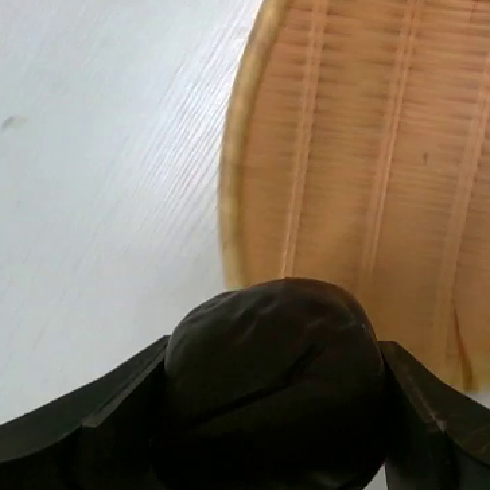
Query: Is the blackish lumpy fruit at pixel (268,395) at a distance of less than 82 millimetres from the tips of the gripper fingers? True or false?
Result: true
